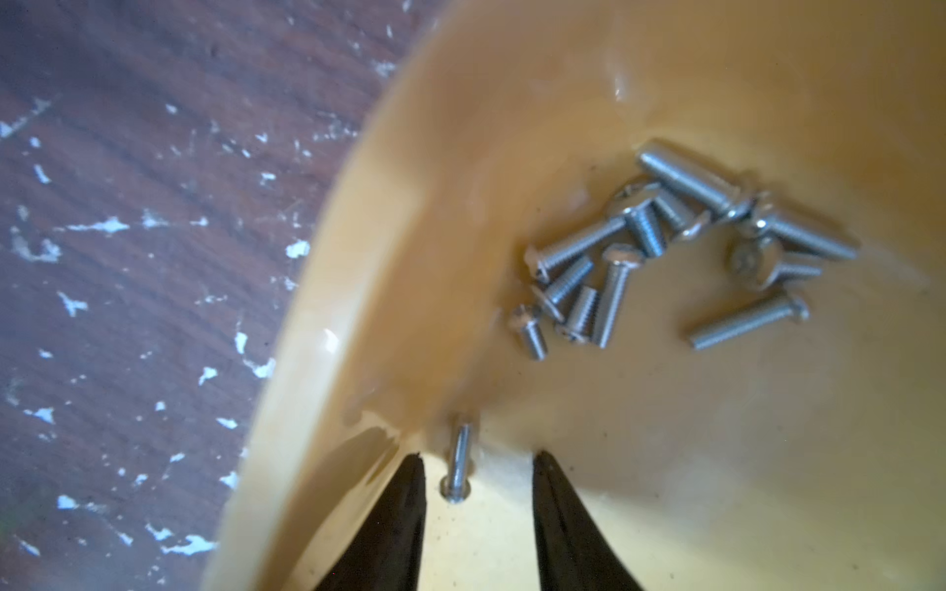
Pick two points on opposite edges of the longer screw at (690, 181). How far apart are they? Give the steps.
Physical span ≈ 2.6 cm
Edges: (636, 155), (749, 209)
Span in pixels = sqrt((749 - 636)^2 + (209 - 155)^2) = 125 px
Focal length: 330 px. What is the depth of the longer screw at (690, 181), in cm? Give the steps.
Distance = focal length * physical span / span in pixels = 330 * 2.6 / 125 = 6.9 cm
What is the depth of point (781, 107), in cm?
6.9
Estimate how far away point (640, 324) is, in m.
0.085
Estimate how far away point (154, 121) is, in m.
0.094
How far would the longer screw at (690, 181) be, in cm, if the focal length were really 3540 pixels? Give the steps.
Distance = focal length * physical span / span in pixels = 3540 * 2.6 / 125 = 73.6 cm
